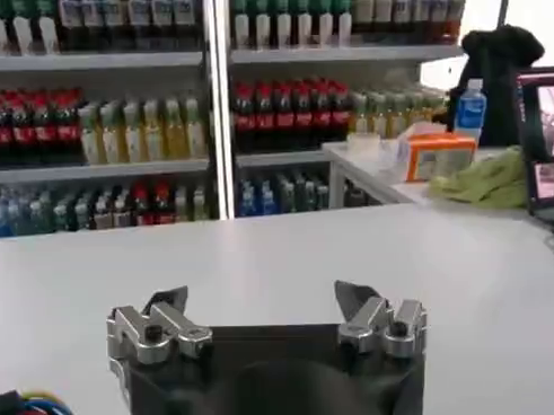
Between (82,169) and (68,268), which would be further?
(82,169)

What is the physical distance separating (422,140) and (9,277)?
802mm

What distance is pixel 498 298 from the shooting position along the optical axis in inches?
16.83

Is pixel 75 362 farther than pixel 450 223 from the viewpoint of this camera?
No

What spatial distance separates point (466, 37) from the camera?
3.968 ft

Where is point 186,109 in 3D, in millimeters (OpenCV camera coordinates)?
(-318, -341, 1295)

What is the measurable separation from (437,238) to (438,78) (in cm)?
144.2

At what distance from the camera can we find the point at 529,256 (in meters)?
0.520

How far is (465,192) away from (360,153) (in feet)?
1.392

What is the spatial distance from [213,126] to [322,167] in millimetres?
593

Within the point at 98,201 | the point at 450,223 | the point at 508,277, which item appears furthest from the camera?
the point at 98,201

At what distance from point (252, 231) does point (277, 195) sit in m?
0.905

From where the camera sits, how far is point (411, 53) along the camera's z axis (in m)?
1.384

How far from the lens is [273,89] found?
137.9cm

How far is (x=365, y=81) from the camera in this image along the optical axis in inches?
68.11

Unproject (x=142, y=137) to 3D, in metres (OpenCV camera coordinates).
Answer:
(-0.472, -0.247, 1.285)

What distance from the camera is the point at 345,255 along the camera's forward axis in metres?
0.520

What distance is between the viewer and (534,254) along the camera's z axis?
527 mm

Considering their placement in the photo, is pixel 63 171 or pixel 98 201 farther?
pixel 98 201

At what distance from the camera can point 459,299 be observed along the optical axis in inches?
16.71

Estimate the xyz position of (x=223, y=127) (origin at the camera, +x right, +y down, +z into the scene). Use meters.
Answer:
(-0.175, -0.259, 1.216)

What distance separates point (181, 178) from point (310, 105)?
1.935ft

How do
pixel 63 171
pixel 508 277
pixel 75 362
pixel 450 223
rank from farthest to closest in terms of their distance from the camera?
pixel 63 171 > pixel 450 223 > pixel 508 277 > pixel 75 362
